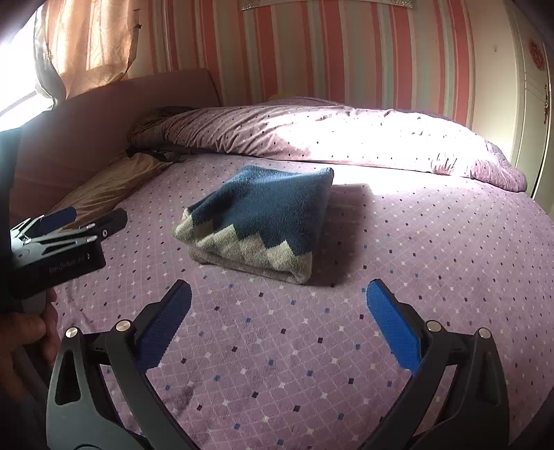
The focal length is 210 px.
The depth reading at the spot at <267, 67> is 137.9 centimeters.
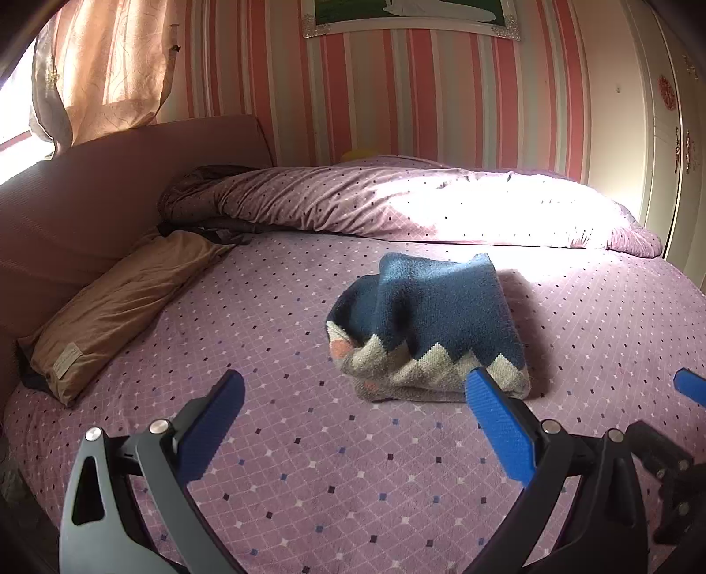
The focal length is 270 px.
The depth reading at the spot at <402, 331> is 31.3 centimeters.
